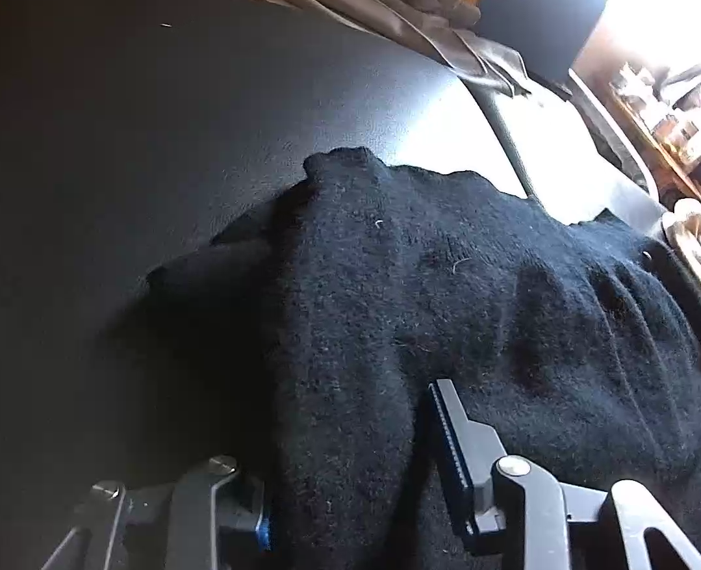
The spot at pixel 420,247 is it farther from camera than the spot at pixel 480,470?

Yes

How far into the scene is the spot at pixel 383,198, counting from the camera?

0.154 m

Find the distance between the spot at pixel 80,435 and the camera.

0.094 m

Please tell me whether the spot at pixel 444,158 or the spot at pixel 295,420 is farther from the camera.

The spot at pixel 444,158

